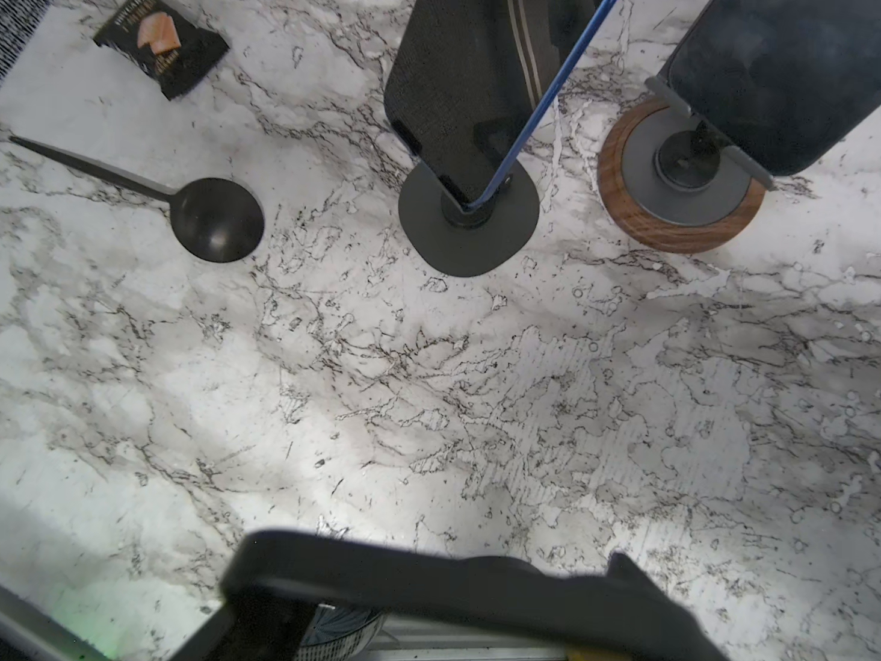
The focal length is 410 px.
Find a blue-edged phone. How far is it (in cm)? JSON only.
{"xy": [487, 56], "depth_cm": 15.8}
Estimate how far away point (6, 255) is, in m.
0.28
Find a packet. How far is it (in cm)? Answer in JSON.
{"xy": [174, 49], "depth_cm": 27.5}
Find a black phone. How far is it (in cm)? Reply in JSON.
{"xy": [783, 71], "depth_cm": 15.8}
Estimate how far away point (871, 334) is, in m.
0.22
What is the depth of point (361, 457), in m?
0.23
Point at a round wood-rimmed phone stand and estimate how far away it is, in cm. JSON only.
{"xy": [727, 204], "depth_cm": 23.2}
